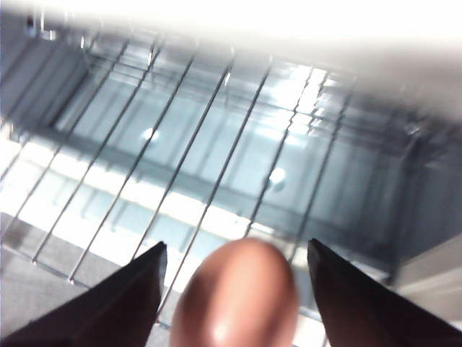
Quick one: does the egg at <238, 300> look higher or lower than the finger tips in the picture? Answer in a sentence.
The egg at <238, 300> is lower in the picture.

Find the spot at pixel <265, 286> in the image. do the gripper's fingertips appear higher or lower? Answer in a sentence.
The gripper's fingertips are higher in the image.

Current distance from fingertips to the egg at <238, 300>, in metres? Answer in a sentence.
It measures 0.018 m.

